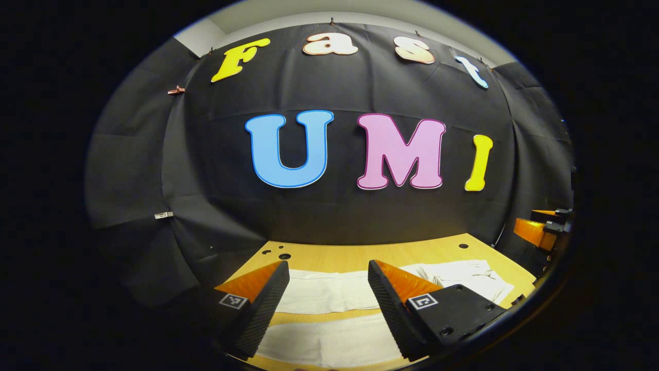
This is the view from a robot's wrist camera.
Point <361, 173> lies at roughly 581 millimetres from the camera.
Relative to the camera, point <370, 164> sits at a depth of 560 millimetres.
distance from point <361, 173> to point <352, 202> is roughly 129 millimetres
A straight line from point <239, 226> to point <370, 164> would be 698 millimetres long.
